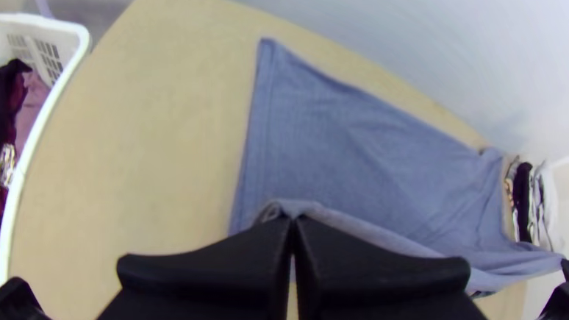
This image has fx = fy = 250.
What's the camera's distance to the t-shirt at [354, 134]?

13.4 inches.

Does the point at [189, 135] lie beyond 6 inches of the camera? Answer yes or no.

Yes.

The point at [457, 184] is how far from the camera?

15.6 inches.

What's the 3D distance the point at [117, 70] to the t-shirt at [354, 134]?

12.8 inches.

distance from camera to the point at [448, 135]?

16.8 inches.

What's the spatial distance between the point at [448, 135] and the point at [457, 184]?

3.9 inches.

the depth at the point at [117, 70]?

9.8 inches.

